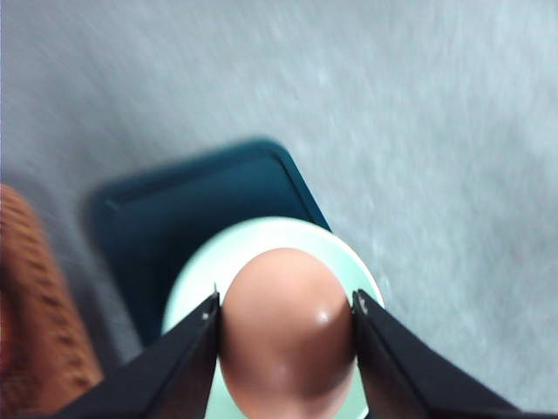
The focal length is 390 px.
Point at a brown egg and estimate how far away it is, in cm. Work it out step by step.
Position in the image: (288, 349)
Edges: (221, 333), (351, 333)
Size in the image = 351 - 221 = 130 px
Physical size ~ 3.7 cm
Distance from the camera = focal length * physical size / size in the image = 390 * 3.7 / 130 = 11.1 cm
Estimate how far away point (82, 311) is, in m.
0.260
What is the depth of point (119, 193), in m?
0.289
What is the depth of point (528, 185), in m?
0.439
